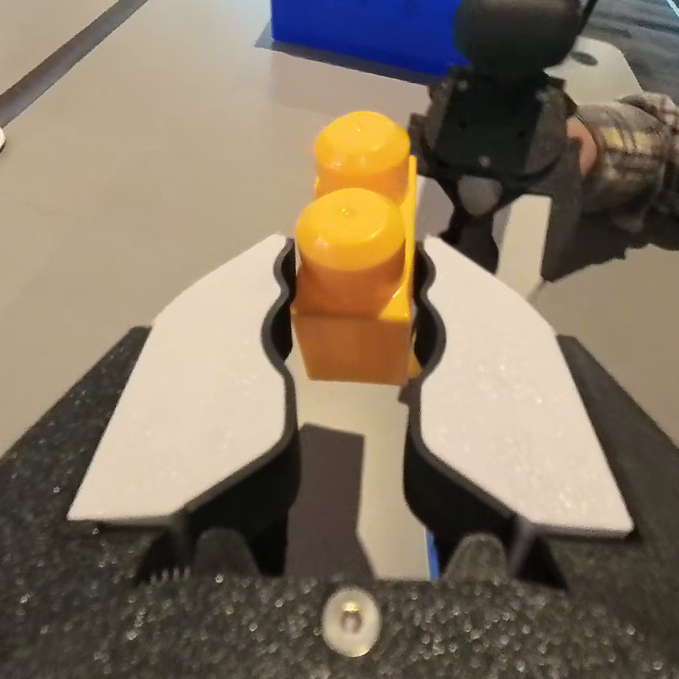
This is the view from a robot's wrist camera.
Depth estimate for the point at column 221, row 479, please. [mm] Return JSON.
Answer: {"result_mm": 70}
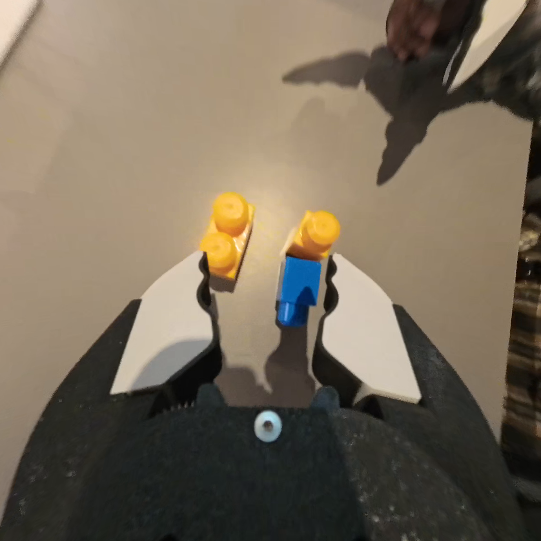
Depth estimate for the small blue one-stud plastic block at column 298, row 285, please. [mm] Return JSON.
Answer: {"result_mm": 191}
